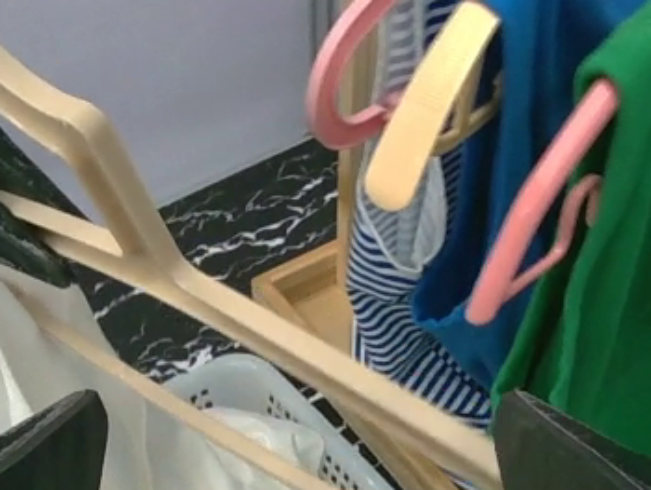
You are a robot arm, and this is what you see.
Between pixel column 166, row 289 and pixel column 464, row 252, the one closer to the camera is pixel column 166, row 289.
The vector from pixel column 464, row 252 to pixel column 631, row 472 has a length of 32.4 cm.
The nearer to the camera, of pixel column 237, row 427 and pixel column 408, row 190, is pixel column 408, row 190.
